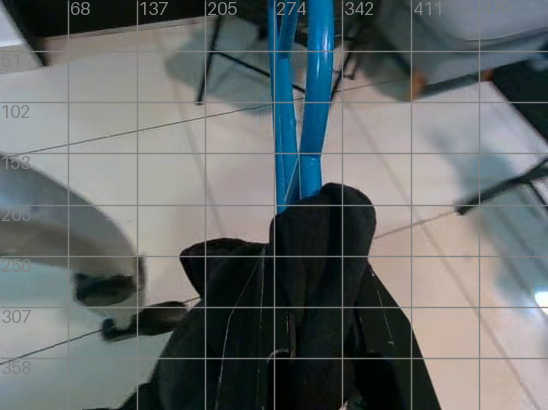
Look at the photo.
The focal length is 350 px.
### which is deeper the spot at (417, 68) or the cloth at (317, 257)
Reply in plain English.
It would be the spot at (417, 68).

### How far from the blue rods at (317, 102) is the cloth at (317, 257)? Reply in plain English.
Around 39 millimeters.

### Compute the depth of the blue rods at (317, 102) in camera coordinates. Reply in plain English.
Around 86 millimeters.

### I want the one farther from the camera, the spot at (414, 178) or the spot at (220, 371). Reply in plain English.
The spot at (414, 178), by depth.

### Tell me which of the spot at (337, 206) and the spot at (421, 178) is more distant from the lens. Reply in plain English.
The spot at (421, 178), I'd say.

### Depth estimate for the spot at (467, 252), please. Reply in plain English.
Maybe 907 millimeters.

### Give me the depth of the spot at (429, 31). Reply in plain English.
928 millimeters or so.

